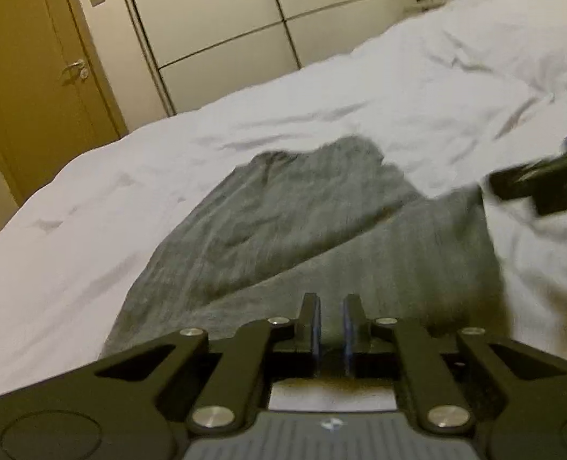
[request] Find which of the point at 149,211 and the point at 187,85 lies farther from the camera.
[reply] the point at 187,85
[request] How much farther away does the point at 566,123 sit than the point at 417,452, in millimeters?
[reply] about 328 mm
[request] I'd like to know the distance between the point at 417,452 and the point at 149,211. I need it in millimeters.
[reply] about 573 mm
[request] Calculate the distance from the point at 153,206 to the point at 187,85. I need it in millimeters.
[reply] about 1591 mm
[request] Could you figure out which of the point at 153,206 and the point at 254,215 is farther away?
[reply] the point at 153,206
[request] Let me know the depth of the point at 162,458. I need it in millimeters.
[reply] about 54 mm
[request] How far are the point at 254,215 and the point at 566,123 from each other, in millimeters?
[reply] about 382 mm
